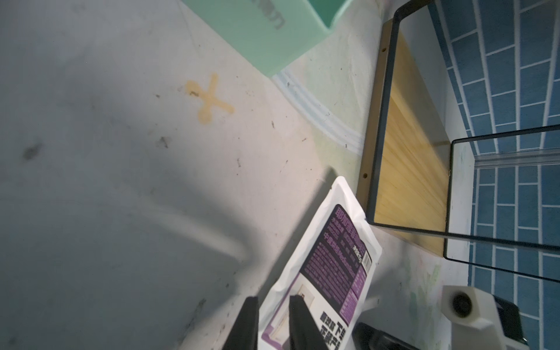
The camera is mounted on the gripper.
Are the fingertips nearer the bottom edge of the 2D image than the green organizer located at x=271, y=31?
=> Yes.
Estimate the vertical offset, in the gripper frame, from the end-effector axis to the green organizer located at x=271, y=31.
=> 4.2 in up.
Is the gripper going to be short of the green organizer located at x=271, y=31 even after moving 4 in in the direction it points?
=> No.
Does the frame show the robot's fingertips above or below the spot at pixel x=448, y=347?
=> Above.
